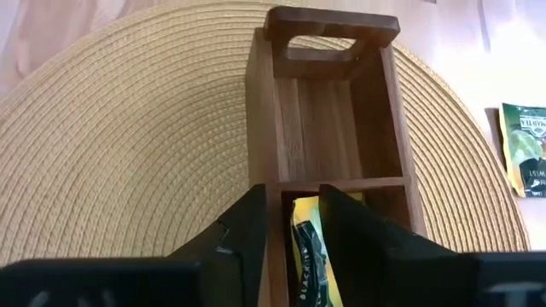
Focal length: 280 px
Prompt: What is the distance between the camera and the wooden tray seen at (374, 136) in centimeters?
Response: 16 cm

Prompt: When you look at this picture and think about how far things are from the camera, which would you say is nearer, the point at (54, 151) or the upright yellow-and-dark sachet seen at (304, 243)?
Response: the upright yellow-and-dark sachet seen at (304, 243)

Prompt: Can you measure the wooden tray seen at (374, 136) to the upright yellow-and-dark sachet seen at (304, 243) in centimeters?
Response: 8 cm

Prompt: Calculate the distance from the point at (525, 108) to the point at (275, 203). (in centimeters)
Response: 25 cm

